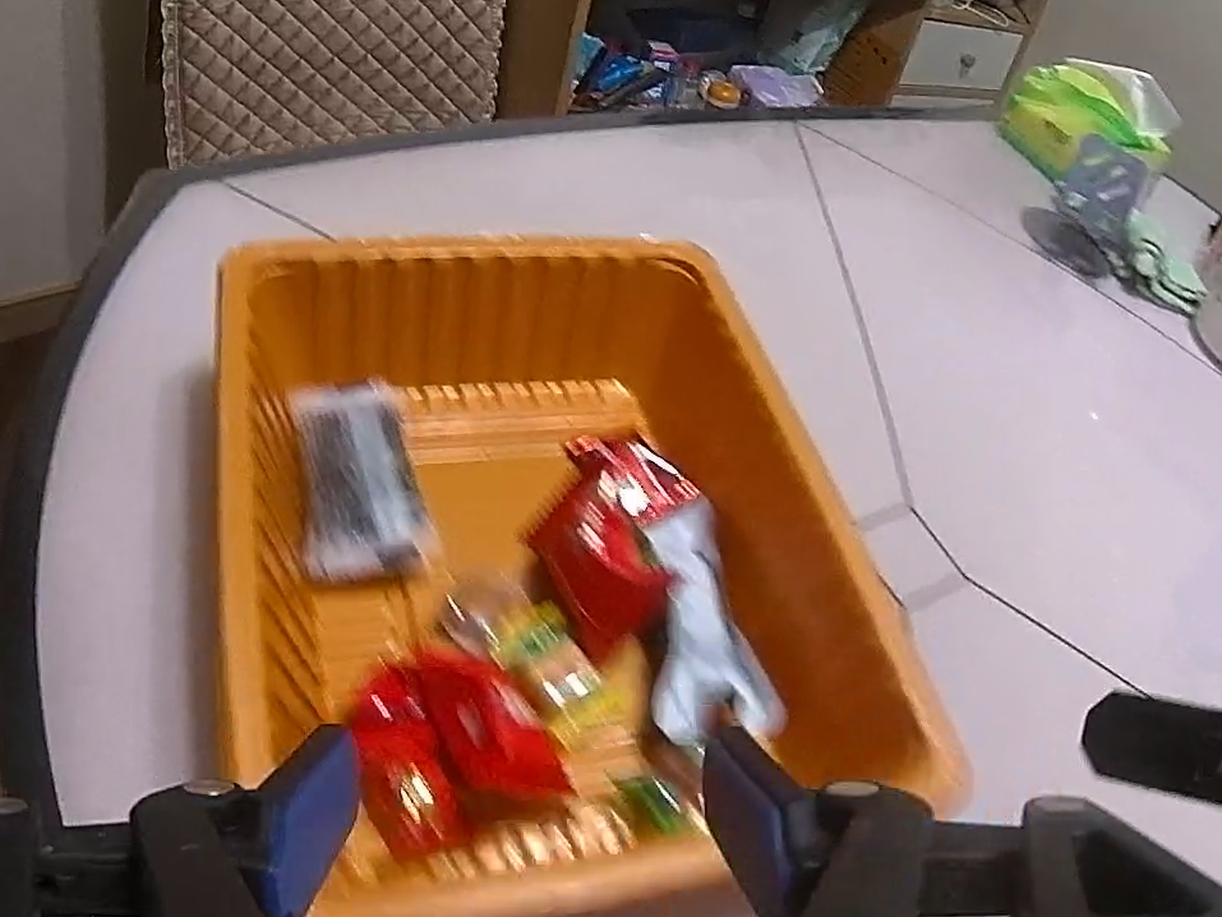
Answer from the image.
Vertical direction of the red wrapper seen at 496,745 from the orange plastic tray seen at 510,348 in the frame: down
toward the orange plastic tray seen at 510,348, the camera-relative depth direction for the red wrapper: farther
